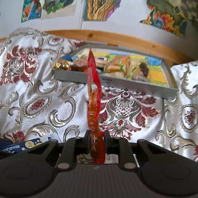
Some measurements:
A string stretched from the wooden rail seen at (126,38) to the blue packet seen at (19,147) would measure 51 cm.
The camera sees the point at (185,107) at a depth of 23 cm.
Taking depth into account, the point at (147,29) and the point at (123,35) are 14 cm apart.
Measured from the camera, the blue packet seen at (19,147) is 14 cm away.
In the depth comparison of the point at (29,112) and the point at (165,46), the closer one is the point at (29,112).
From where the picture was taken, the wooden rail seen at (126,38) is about 43 cm away.
